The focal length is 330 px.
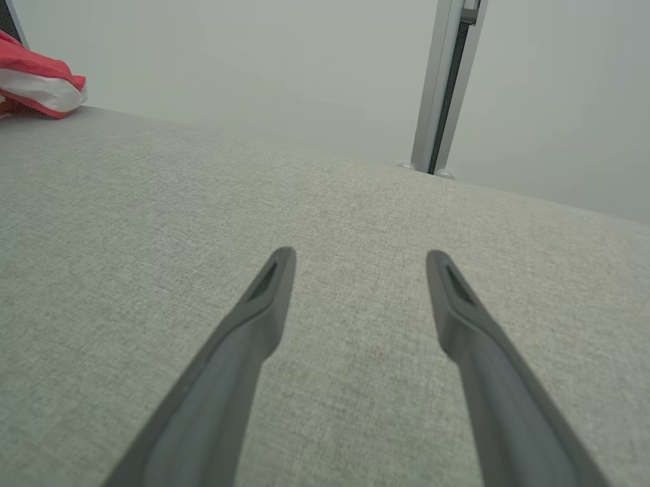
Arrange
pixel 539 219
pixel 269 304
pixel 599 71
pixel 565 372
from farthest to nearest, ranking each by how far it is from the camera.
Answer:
pixel 599 71
pixel 539 219
pixel 565 372
pixel 269 304

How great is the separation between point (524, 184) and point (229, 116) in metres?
0.592

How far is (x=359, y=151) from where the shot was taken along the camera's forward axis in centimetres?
62.3

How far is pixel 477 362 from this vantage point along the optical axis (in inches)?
2.69

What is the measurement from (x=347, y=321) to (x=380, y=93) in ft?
1.626

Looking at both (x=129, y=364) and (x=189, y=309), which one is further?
(x=189, y=309)

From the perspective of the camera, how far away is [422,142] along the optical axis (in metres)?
0.567

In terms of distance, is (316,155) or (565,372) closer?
(565,372)

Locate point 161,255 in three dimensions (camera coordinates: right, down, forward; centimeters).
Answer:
(-8.8, 0.6, 18.9)

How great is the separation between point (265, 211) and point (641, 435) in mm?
222

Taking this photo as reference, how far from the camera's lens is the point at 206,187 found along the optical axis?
0.252 meters

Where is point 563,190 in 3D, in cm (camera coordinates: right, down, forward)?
(39.7, -8.9, 50.3)

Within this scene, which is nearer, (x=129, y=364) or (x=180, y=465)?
(x=180, y=465)

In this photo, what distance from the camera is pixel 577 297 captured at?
0.167 metres

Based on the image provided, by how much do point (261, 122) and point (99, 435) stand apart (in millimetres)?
646

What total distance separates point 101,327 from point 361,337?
0.112 m

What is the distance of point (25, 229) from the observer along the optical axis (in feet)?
0.683

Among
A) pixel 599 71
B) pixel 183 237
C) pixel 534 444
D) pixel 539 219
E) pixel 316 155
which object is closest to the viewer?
pixel 534 444

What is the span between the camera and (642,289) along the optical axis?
173 millimetres

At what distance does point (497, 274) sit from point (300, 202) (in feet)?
0.454

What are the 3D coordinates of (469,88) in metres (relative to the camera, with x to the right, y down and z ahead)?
(0.226, -0.245, 0.490)

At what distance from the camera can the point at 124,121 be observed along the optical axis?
39.9 centimetres

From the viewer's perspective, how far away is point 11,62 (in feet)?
1.097
